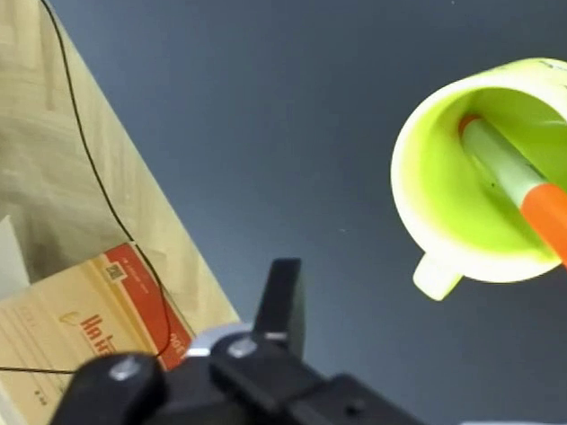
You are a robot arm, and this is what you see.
How far is the marker @ <542, 200> from me, looking through this camera? I need it in inches. Just the number. Answer: 9.6
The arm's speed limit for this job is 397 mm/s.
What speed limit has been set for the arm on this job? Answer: The arm's speed limit is set to 397 mm/s.
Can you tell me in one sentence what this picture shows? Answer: A black gripper reaches over a dark tabletop where a yellow-green mug holds an orange and grey-green marker-like object, with a cardboard box and a thin black cable on the wood-patterned floor beside it.
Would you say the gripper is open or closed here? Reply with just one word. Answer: Open
